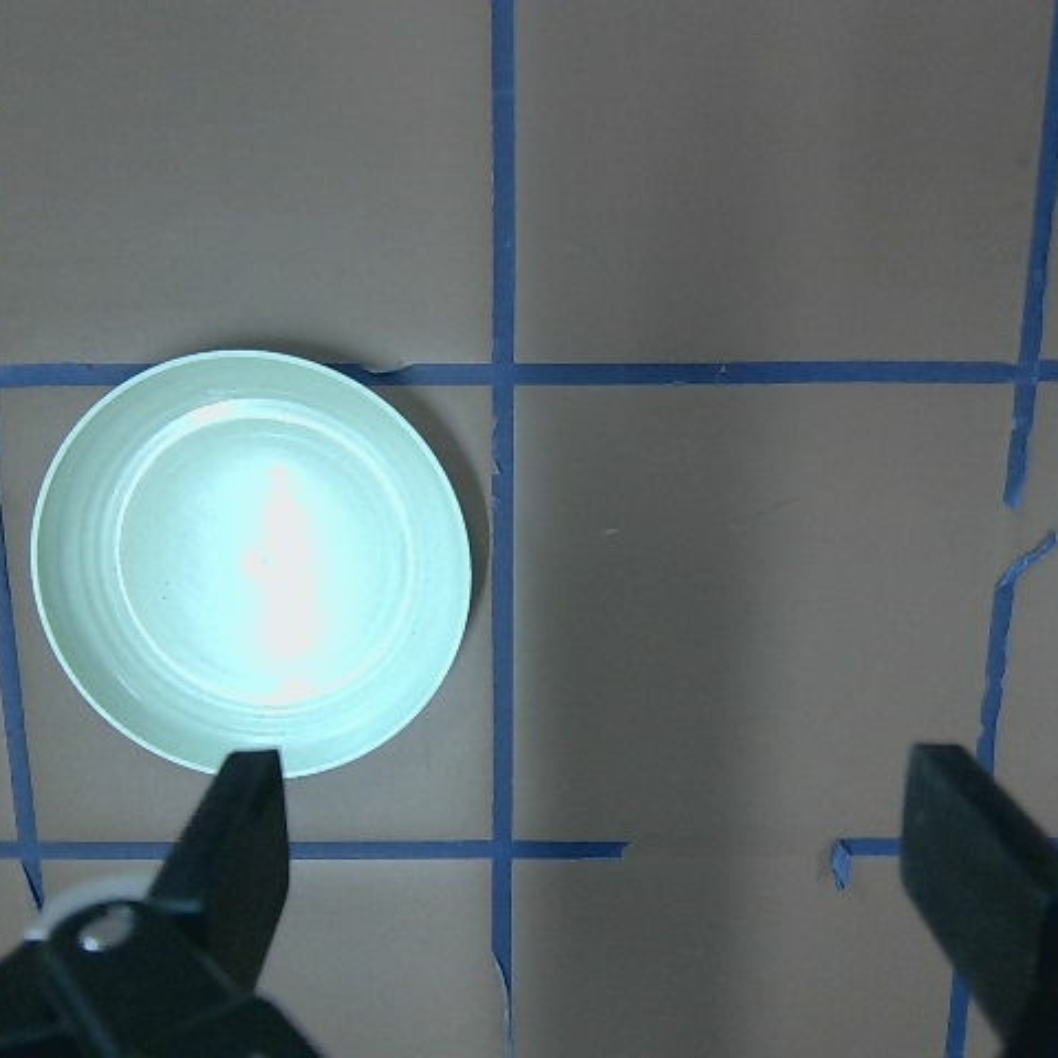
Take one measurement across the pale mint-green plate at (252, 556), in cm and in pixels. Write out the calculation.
Actual span ≈ 19.4 cm
Edges: (31, 550), (467, 573)
Apparent span = sqrt((467 - 31)^2 + (573 - 550)^2) = 437 px
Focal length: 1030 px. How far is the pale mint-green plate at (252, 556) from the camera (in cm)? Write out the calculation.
Depth = focal length * actual span / apparent span = 1030 * 19.4 / 437 = 45.7 cm
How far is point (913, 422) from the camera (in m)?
0.468
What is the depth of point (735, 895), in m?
0.520
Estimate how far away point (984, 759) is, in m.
0.504
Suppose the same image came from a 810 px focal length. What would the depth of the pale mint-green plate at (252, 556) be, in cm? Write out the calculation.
Depth = focal length * actual span / apparent span = 810 * 19.4 / 437 = 36.0 cm
